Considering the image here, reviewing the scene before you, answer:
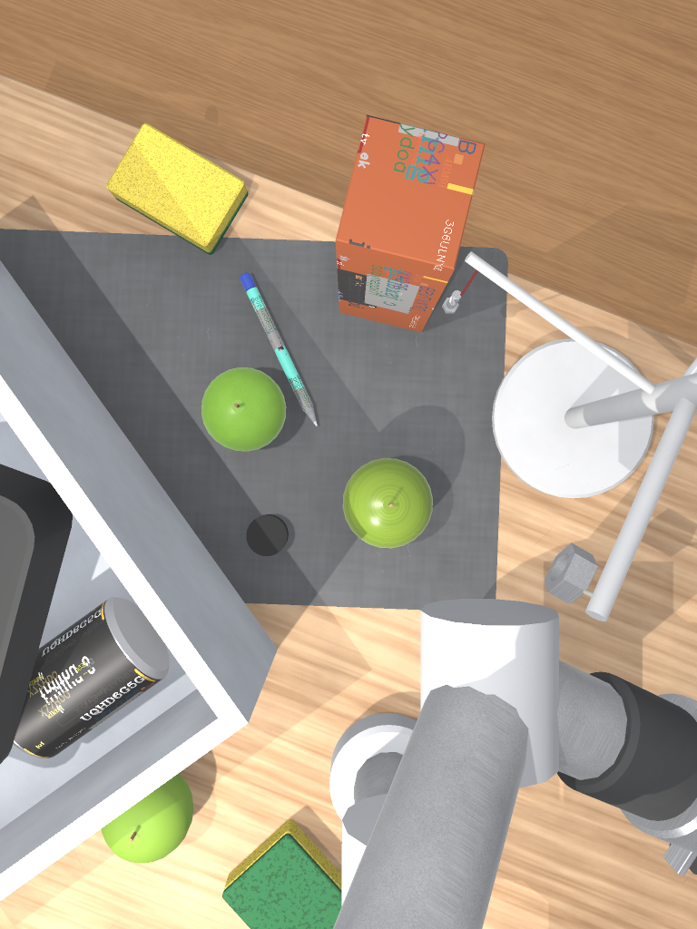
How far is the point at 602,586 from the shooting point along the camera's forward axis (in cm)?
33.3

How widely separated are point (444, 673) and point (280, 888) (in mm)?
324

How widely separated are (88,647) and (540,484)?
0.365 m

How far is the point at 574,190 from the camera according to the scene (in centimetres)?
138.6

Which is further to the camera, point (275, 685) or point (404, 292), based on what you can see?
point (275, 685)

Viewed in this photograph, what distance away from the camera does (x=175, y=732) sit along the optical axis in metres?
0.458

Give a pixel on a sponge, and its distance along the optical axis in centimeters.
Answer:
[177, 189], 55.8 centimeters

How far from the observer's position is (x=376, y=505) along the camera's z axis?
1.698 feet

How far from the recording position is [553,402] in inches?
22.36

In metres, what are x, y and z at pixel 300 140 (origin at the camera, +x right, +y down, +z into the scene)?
(-0.094, -0.639, 1.387)

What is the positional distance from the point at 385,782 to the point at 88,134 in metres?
0.559

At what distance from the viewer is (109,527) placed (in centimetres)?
41.2

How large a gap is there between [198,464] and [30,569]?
0.180 meters

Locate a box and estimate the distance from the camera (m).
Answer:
(403, 221), 0.399 m

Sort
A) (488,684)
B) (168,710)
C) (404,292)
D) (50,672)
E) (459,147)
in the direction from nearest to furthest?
(488,684) < (459,147) < (404,292) < (50,672) < (168,710)

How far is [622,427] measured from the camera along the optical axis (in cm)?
56.8

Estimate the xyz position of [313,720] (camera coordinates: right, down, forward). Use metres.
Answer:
(-0.029, 0.211, 0.580)

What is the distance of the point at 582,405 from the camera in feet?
1.750

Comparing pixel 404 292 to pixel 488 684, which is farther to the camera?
pixel 404 292
